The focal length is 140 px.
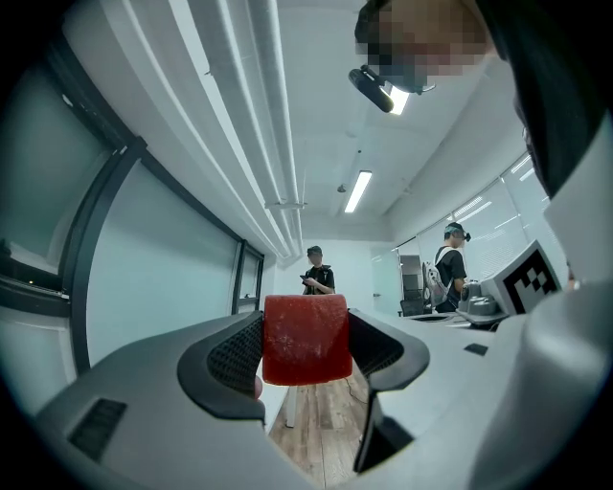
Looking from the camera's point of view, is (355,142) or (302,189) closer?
(355,142)

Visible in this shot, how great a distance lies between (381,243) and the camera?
4087 millimetres

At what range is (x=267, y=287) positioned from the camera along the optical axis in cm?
269.4

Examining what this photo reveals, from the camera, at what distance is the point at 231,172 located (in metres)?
1.024

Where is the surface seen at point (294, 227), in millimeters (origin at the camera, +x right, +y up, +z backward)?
(-188, 248, -2082)

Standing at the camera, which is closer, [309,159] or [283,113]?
[283,113]

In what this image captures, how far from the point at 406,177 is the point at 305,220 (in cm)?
293.0

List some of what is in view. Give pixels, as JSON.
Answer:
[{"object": "meat", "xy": [305, 335]}]

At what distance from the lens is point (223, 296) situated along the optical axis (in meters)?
1.567

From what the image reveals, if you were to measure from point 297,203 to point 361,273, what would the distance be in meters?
3.087

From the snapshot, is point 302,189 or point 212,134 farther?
point 302,189

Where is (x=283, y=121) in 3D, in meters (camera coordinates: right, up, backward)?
(-0.134, 0.681, -0.650)

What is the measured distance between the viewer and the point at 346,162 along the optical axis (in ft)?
8.118

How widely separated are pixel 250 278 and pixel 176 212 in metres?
1.760

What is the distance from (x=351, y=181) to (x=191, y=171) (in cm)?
295.6

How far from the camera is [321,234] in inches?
164.79

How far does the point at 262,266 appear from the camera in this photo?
2806 millimetres

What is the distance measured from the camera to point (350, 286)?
3.688m
